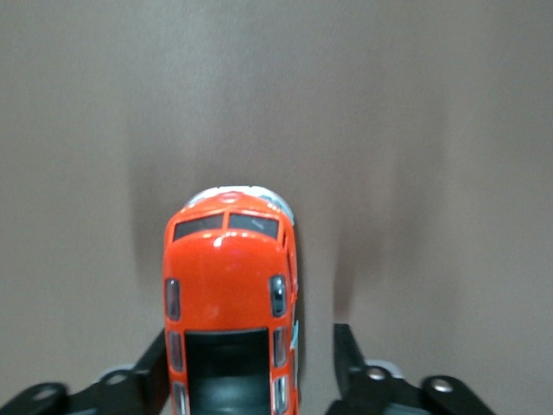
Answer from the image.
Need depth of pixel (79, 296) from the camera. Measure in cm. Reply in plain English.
From the lens, pixel (79, 296) is about 15.8 centimetres away.
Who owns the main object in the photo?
I can't tell who owns it from the photo.
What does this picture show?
It shows a shiny orange toy vehicle on a plain greyish surface, with black gripper fingers at the bottom of the view.
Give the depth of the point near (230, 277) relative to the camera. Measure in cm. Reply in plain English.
Measured from the camera, the point near (230, 277) is 10.7 centimetres away.
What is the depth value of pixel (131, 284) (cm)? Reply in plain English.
The depth at pixel (131, 284) is 15.8 centimetres.
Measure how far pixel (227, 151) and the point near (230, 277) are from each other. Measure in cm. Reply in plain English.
Taking depth into account, pixel (227, 151) and the point near (230, 277) are 6.6 centimetres apart.
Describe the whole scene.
An orange toy vehicle with dark windows and a dark open section at the rear sits at the bottom of the frame, left of centre. Black gripper fingers reach in from both bottom corners, with the toy near the left one. The rest of the view is a plain grey-beige surface with soft shadows.
